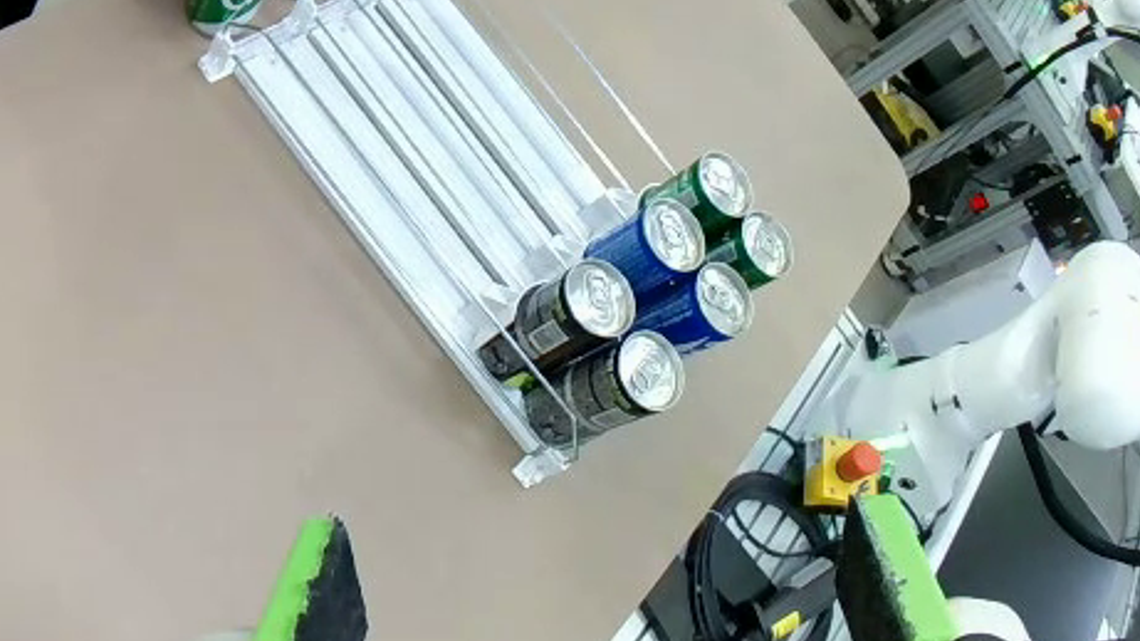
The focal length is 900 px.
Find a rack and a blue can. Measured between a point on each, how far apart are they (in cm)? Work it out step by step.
Rack: pixel (461, 181), depth ≈ 67.7 cm
Blue can: pixel (659, 248), depth ≈ 56.9 cm
Difference in the image plane ≈ 14.5 cm
Depth difference = 67.7 − 56.9 = 10.8 cm
Distance = √(difference in the image plane² + depth difference²) = √(14.5² + 10.8²) = 18.1 cm
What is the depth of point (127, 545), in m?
0.460
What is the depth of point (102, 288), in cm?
50.5
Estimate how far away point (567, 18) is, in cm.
82.0
